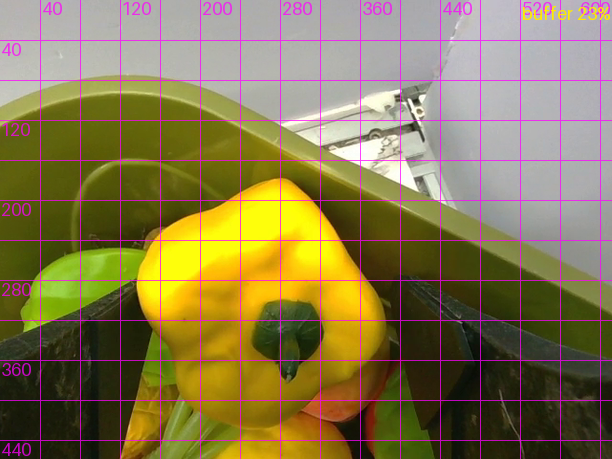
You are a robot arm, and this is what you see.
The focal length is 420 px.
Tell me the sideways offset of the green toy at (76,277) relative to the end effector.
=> Left by 8.1 cm.
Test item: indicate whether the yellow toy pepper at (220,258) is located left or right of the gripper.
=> Left.
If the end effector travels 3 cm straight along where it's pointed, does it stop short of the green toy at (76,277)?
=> No.
